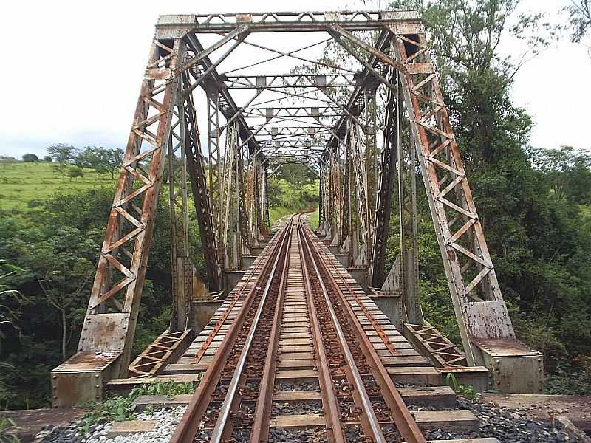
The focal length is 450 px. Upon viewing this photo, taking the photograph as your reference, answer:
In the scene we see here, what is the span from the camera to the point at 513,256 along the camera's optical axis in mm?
15836

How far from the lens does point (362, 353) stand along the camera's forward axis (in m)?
5.31

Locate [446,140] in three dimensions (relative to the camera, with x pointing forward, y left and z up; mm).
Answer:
(6602, -2212, 1185)

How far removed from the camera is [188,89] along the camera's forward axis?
8.73 m

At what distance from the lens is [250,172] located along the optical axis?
2395 centimetres

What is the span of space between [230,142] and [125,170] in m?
9.21

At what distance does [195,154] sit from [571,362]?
11596mm

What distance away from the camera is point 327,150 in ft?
82.0

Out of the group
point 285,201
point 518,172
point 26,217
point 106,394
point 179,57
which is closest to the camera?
point 106,394

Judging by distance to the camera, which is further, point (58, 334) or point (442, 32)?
point (442, 32)

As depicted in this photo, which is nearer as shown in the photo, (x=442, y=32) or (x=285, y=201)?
(x=442, y=32)

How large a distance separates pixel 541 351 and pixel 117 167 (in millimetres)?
18436

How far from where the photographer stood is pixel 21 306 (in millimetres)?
10188

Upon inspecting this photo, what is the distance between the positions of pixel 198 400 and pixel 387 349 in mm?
2573

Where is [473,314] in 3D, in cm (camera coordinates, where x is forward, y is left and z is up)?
(514, -203, -107)

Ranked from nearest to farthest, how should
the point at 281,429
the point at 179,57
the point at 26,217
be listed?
1. the point at 281,429
2. the point at 179,57
3. the point at 26,217

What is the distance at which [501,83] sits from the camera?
17531mm

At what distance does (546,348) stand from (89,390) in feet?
39.6

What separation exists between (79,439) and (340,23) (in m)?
7.18

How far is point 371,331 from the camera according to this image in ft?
20.5

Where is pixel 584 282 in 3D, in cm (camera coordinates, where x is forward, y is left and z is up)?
(1570, -1007, -212)

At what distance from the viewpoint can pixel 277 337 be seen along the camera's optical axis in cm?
601

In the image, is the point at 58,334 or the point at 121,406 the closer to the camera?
the point at 121,406
